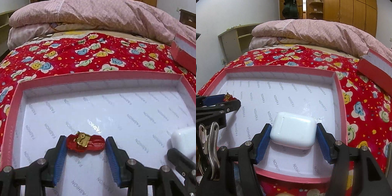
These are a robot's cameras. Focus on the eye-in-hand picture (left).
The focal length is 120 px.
Q: Given the folded pink quilt seen at (90, 15) and the small red hair clip seen at (88, 143), return the one farther from the camera. Reply in plain English.
A: For the folded pink quilt seen at (90, 15) versus the small red hair clip seen at (88, 143), the deeper object is the folded pink quilt.
Q: Which is nearer to us in this shot, pixel (122, 94) or pixel (66, 13)? Reply in plain English.
A: Of pixel (122, 94) and pixel (66, 13), the one in front from the camera's view is pixel (122, 94).
Q: Measure pixel (33, 123) to the small red hair clip seen at (88, 143), straight line. Measure in inches. Reply in plain English.
A: The 3D distance between pixel (33, 123) and the small red hair clip seen at (88, 143) comes to 3.0 inches.
Q: I want to know how far pixel (87, 142) is from the camera. Measure in inches. Reply in plain English.
A: Along the camera's viewing axis, pixel (87, 142) is 4.3 inches out.
Q: Please report the distance between the lens and pixel (166, 134). Measure in inches. Reply in plain English.
A: The scene depth at pixel (166, 134) is 5.4 inches.
Q: Estimate how far from the lens pixel (163, 139) is. Measure in inches. Reply in plain English.
A: Pixel (163, 139) has a depth from the camera of 5.2 inches.
